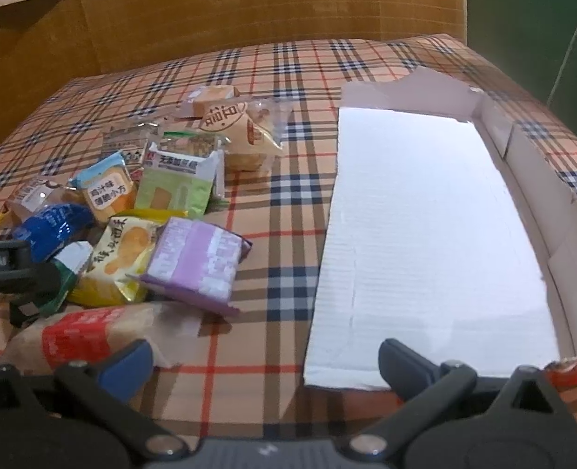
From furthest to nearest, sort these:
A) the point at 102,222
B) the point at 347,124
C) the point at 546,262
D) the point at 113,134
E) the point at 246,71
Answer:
the point at 246,71 > the point at 347,124 > the point at 113,134 > the point at 102,222 > the point at 546,262

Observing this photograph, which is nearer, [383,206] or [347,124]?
[383,206]

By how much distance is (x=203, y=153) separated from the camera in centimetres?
24.8

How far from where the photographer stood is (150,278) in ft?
0.601

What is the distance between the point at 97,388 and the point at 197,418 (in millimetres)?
103

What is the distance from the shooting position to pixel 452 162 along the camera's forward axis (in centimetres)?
28.8

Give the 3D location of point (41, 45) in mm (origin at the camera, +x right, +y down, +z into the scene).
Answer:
(-616, -504, 625)

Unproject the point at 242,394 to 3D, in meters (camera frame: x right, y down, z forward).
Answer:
(-0.023, 0.081, 0.163)

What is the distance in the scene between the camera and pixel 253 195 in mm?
273

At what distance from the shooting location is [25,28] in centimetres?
57.6

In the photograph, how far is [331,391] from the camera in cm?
16.2

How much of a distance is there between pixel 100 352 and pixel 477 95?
41.3 centimetres

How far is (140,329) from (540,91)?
32.23 inches

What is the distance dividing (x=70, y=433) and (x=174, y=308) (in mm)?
145

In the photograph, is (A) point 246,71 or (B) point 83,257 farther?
(A) point 246,71

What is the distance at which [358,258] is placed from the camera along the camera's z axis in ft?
0.721

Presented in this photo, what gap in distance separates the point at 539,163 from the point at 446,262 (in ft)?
0.417

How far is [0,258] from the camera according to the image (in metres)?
0.120

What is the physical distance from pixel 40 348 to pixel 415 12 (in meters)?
1.010

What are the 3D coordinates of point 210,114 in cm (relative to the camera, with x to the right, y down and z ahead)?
(-6.5, -10.3, 28.0)

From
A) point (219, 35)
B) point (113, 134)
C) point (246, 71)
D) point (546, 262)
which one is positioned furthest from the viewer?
point (219, 35)

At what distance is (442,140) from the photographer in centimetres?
31.4

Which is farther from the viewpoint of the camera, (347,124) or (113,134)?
(347,124)
